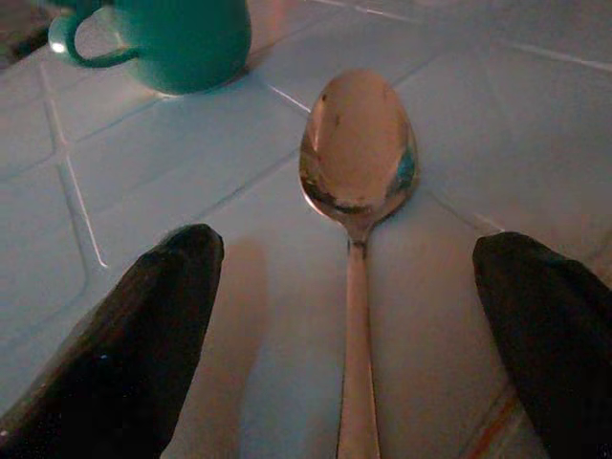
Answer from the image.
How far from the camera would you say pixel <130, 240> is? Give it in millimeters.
Roughly 140 mm from the viewpoint.

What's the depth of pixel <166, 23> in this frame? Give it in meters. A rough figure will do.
Pixel <166, 23> sits about 0.18 m away.

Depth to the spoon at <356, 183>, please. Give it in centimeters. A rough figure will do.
Close to 12 cm.

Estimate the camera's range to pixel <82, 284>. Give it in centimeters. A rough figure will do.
About 13 cm.

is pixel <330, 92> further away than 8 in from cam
No

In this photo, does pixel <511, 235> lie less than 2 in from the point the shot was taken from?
No

